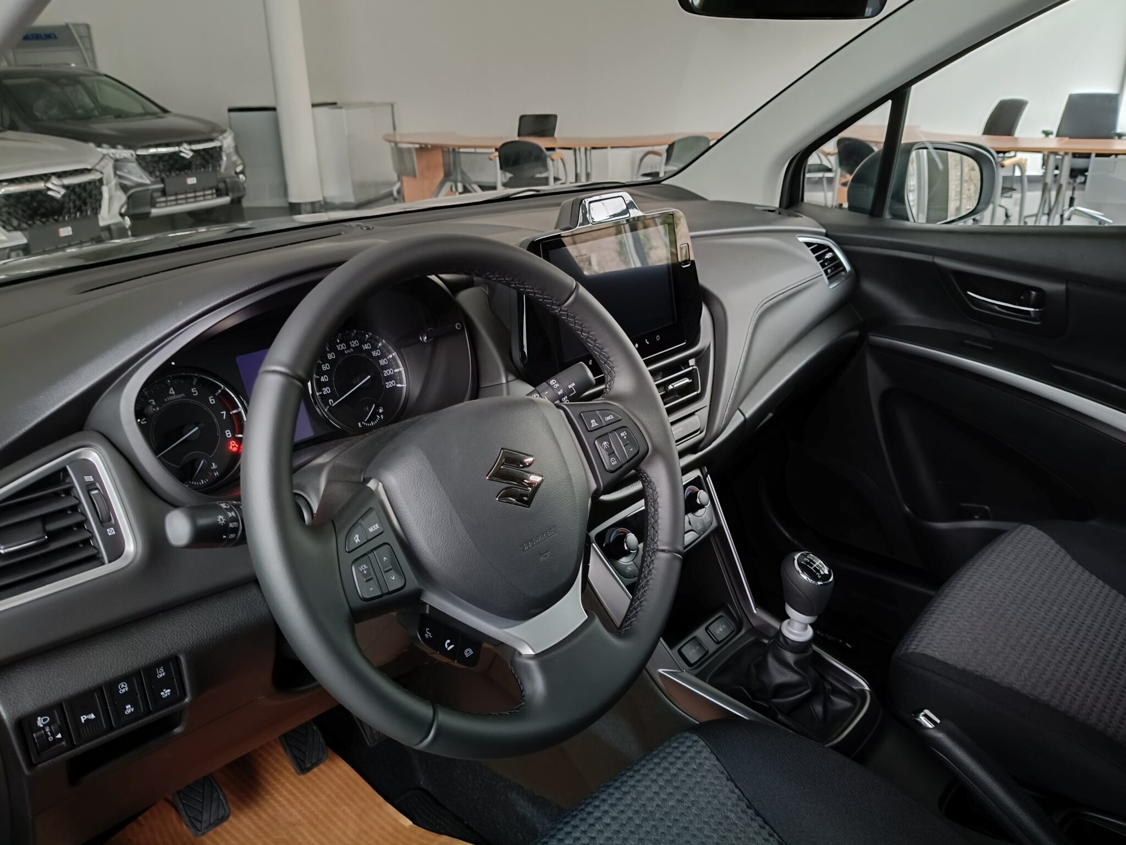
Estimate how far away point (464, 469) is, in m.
0.576
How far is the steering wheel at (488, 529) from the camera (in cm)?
62.1
